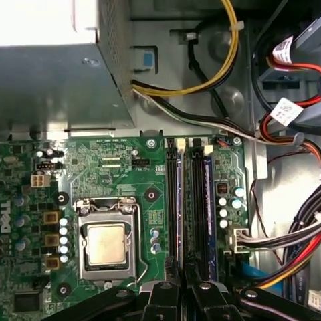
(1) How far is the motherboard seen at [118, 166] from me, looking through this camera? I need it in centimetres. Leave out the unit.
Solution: 22.3
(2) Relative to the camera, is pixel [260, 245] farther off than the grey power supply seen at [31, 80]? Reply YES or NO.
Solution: YES
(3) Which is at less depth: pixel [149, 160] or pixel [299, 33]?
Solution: pixel [299, 33]
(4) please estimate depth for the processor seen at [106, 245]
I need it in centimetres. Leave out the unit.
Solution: 21.4
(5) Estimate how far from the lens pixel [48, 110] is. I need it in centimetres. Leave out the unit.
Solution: 16.3
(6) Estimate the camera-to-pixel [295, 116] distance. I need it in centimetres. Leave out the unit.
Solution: 15.2
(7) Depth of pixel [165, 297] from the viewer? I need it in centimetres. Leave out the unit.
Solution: 9.5
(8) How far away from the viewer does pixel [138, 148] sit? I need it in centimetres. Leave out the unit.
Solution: 22.5
